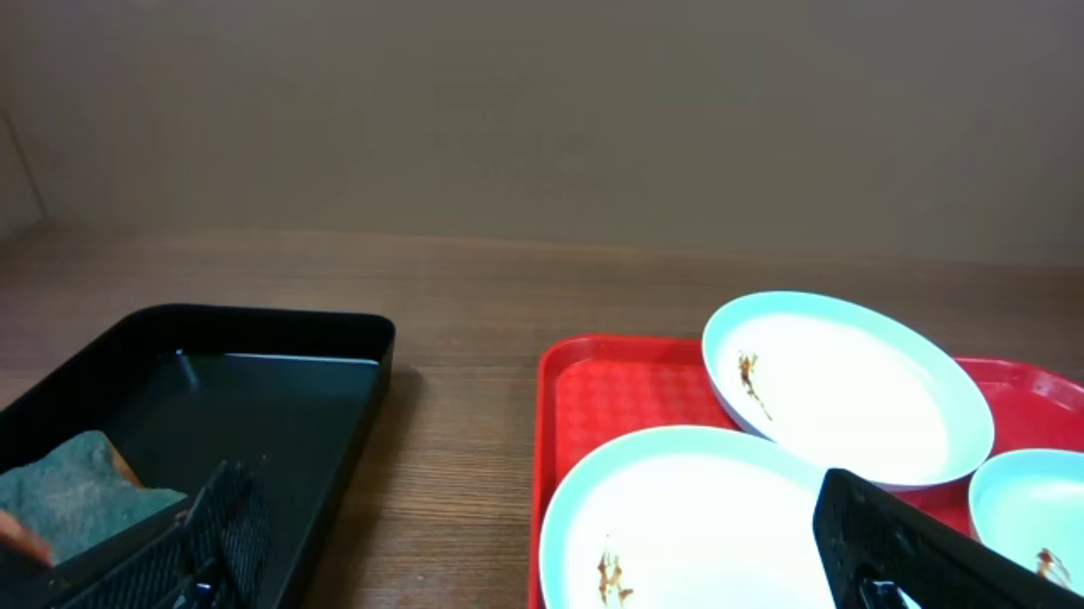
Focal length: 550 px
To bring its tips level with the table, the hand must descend 17.1 centimetres.
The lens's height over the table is 24.8 centimetres.
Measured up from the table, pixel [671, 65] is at 19.0 centimetres.
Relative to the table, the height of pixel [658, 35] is 21.5 centimetres.
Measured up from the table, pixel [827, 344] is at 1.9 centimetres.
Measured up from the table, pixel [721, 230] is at 2.3 centimetres.
